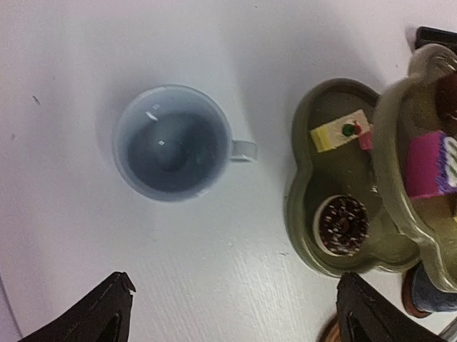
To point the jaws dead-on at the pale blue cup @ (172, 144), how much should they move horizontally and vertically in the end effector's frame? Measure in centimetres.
Left: 6.1 centimetres, down: 2.6 centimetres
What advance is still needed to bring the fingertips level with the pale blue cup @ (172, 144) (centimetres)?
Approx. 18.0 centimetres
